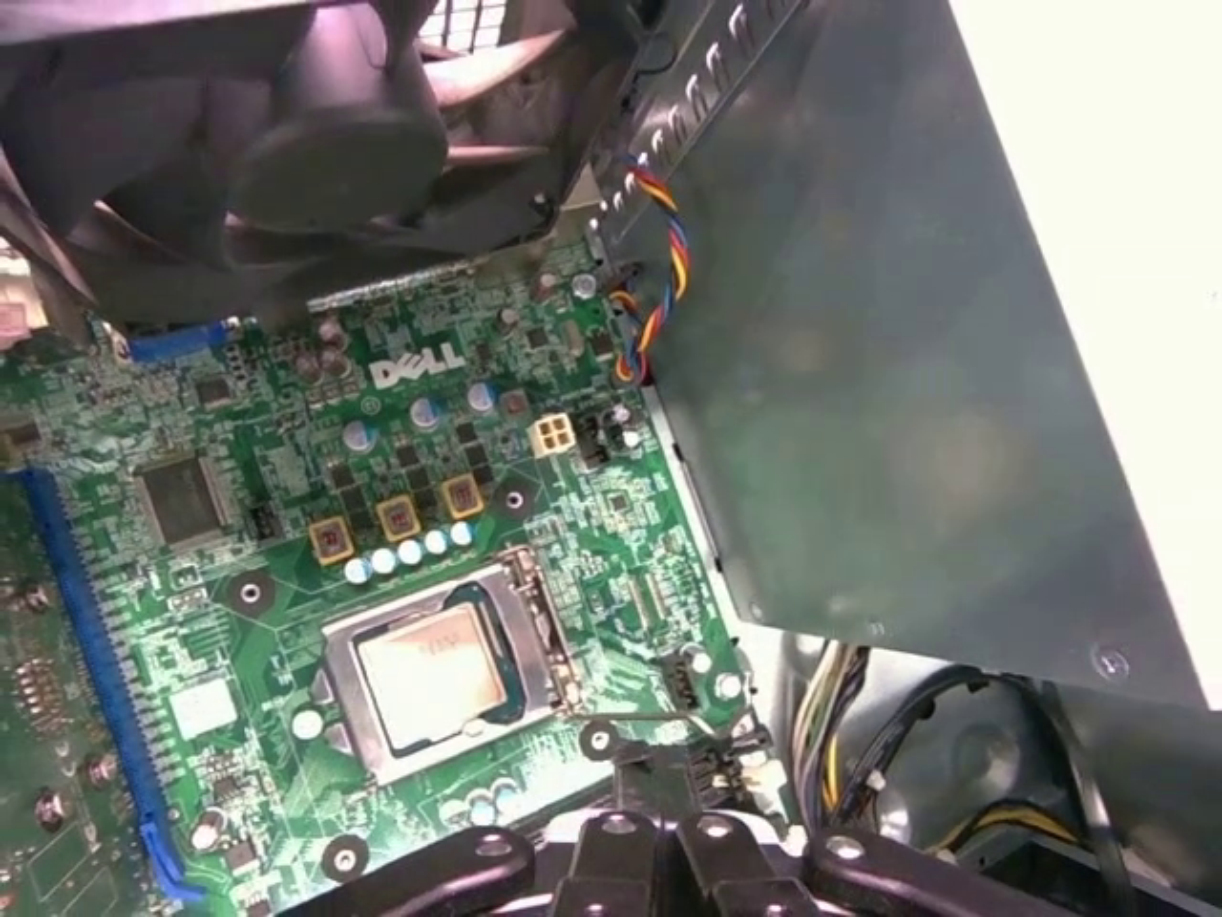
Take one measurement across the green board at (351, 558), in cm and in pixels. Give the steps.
Real size ≈ 16.1 cm
Edges: (115, 645), (666, 443)
Apparent size = √((666 − 115)² + (645 − 443)²) = 587 px
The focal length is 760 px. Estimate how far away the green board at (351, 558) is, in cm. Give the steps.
Depth = focal length × real size / apparent size = 760 × 16.1 / 587 = 20.8 cm
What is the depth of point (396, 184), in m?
0.131
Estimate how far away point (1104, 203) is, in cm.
11.0
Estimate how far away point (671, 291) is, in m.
0.168
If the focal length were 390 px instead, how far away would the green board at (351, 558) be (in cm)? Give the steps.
Depth = focal length × real size / apparent size = 390 × 16.1 / 587 = 10.7 cm
